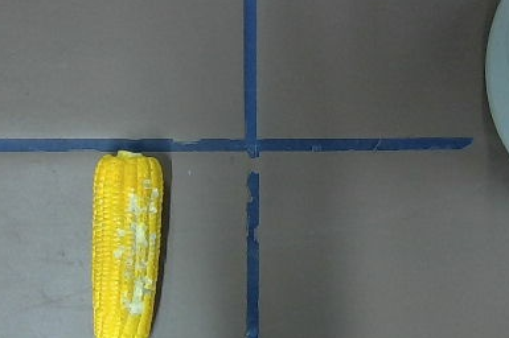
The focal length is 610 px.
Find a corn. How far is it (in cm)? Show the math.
Pixel: (127, 180)
Endpoints: (92, 270), (156, 272)
Apparent size = sqrt((156 - 92)^2 + (272 - 270)^2) = 64 px
Real size ≈ 4.7 cm
Distance from the camera = focal length * real size / apparent size = 610 * 4.7 / 64 = 44.8 cm
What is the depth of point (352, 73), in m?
0.496
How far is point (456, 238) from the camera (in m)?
0.519
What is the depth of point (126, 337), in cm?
46.4
